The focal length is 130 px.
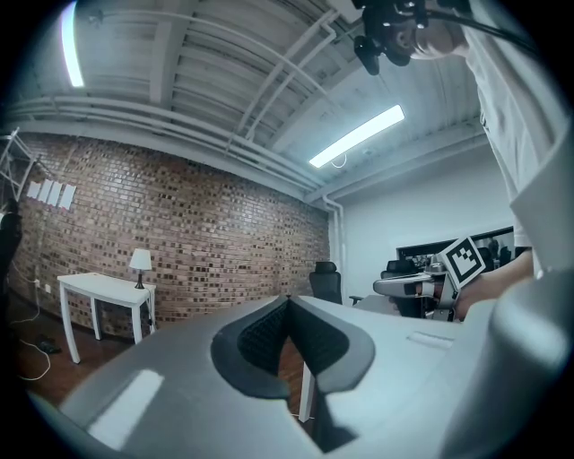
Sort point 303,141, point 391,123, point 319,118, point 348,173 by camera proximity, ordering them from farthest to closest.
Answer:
point 348,173, point 303,141, point 319,118, point 391,123

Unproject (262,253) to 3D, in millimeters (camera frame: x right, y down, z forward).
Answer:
(-358, 346, 1953)

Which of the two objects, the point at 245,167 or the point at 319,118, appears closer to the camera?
the point at 319,118

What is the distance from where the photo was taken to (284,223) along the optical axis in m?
2.313

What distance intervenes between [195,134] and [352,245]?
3068 mm

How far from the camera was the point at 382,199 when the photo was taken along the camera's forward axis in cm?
217.7

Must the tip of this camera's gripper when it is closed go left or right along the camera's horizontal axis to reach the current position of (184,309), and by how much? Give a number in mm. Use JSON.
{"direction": "left", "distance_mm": 1173}

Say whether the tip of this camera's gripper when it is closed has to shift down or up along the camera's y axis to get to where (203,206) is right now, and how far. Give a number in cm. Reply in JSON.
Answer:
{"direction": "up", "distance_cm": 34.9}

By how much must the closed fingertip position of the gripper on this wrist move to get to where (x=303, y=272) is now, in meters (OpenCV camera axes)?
(0.300, 0.717, 2.270)

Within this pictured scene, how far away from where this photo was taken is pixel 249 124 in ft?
5.125

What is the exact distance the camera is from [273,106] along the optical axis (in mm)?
1372

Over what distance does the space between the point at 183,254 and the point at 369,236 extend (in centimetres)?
288.5

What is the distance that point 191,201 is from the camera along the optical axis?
57.55 inches

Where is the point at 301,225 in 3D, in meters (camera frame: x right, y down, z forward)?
(0.290, -0.084, 2.561)

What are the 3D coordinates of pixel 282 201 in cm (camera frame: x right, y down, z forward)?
(-8.1, -51.0, 236.7)

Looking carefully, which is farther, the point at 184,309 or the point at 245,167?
the point at 245,167

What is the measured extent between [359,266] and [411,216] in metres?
1.270

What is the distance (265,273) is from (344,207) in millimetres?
2127

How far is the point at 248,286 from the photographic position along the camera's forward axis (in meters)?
1.734

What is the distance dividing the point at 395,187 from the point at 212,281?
127.53 inches

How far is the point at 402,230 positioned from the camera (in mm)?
1839

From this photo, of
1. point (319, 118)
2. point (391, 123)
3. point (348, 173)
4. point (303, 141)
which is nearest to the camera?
point (391, 123)

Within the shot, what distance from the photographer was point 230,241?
1.701 metres

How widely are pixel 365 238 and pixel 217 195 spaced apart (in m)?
2.574

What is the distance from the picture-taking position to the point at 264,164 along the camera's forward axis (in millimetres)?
2061

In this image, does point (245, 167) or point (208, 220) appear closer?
point (208, 220)

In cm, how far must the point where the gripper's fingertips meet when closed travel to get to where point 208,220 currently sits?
177.0
